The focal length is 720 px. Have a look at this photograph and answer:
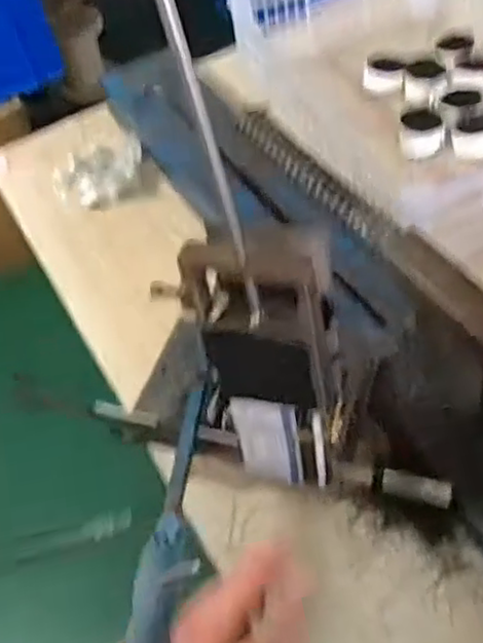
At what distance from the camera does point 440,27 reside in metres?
0.888

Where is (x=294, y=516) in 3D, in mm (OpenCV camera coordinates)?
(40, 143, 537)

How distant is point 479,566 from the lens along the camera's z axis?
1.630ft

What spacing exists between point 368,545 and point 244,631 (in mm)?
207

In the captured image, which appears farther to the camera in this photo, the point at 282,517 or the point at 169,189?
the point at 169,189

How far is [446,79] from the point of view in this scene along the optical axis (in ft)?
2.604

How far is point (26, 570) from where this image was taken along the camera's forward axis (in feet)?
4.223

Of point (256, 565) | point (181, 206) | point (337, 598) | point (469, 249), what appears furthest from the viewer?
point (181, 206)

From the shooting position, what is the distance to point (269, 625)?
32.3cm

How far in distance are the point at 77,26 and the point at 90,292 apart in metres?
1.377

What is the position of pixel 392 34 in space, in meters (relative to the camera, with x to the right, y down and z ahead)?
(0.194, -0.370, 0.893)

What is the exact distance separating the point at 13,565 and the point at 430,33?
1.087 meters

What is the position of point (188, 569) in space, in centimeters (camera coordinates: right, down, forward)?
(-3.0, 14.7, 44.1)

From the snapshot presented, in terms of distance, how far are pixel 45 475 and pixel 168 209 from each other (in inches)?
29.82

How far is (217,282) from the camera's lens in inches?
14.81

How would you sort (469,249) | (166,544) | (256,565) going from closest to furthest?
(256,565), (166,544), (469,249)

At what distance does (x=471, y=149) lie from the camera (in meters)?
0.732

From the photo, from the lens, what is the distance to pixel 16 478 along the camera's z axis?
4.416 feet

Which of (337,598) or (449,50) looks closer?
(337,598)

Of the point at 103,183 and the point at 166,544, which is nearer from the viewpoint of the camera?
the point at 166,544

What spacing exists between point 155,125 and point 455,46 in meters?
0.362

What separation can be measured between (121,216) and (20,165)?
0.169 metres

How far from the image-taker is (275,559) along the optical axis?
34.3 centimetres
